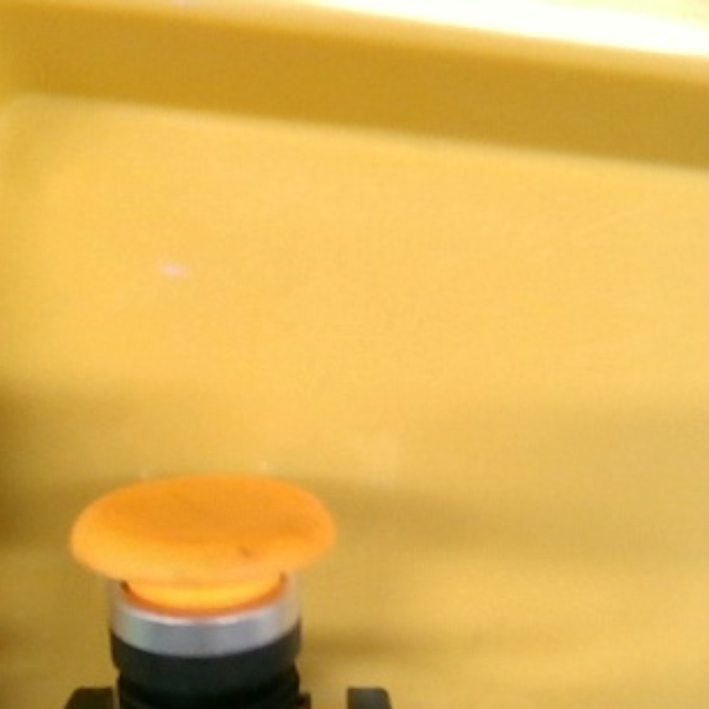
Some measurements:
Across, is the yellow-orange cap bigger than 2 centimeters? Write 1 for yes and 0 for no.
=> 1
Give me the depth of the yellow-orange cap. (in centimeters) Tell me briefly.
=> Around 12.5 centimeters.
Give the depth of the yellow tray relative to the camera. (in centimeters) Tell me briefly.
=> 16.4 centimeters or so.
